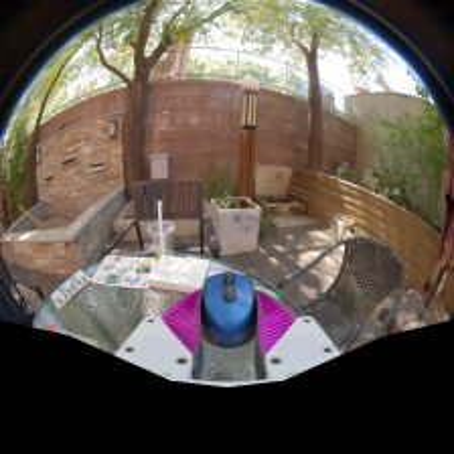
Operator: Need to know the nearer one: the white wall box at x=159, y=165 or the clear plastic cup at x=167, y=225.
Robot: clear plastic cup
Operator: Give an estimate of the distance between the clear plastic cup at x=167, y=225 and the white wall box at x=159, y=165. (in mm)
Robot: 2716
